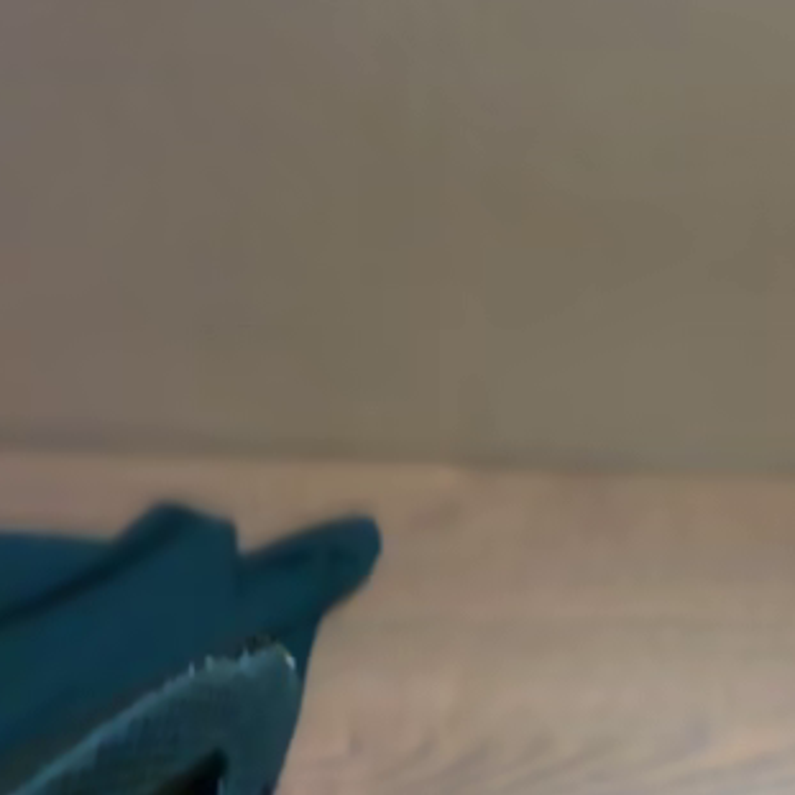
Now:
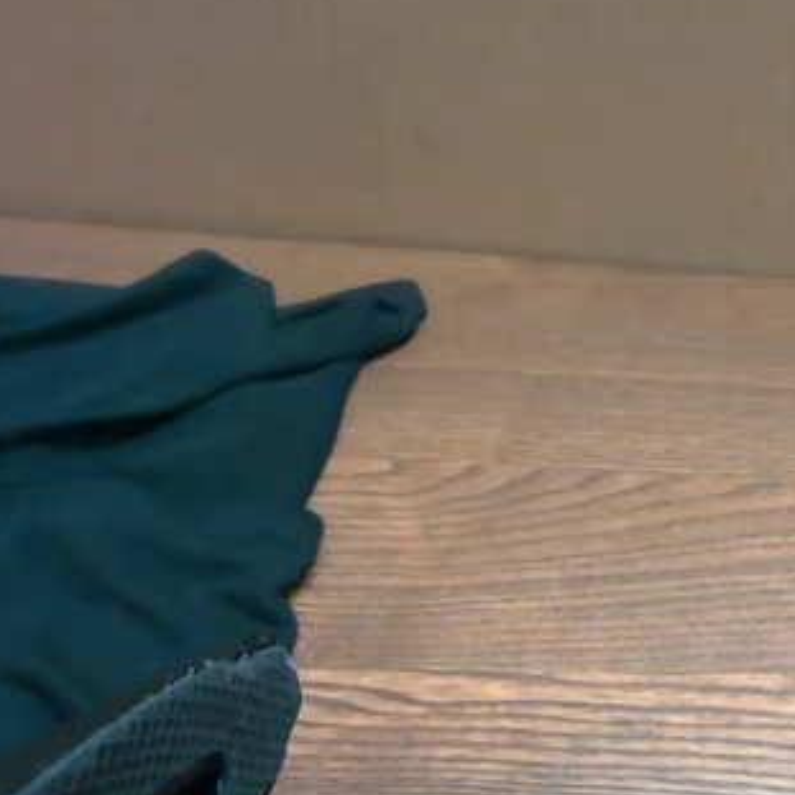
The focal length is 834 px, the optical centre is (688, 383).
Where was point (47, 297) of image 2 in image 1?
[17, 564]
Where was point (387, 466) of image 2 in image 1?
[345, 747]
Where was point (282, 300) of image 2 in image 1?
[243, 543]
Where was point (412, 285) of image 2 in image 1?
[369, 522]
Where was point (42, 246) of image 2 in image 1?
[8, 485]
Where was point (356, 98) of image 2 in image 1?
[312, 339]
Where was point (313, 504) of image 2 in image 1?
out of view
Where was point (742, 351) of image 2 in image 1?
[677, 572]
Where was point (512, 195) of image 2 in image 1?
[461, 414]
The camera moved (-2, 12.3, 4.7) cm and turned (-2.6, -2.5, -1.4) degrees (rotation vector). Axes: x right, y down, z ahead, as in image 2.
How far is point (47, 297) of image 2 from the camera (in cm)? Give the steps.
In image 1: (17, 564)
Lens distortion: too large to triangulate
Depth by eye ≈ 45.6 cm
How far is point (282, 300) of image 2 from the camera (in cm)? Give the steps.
In image 1: (243, 543)
Lens distortion: small
Without the rotation = (243, 543) rotated by (2.6, 2.5, 1.4) degrees = (289, 491)
Shift in y = 491 − 300 = 191 px
Pixels from centre = 491 − 383 = 108 px
Depth = (focal length × move down − pixels from centre × move ahead) ÷ shift = (834 × 12.3 − 108 × 4.7) ÷ 191 = (10258.2 − 507.6) ÷ 191 = 9750.6 ÷ 191 = 51.1 cm
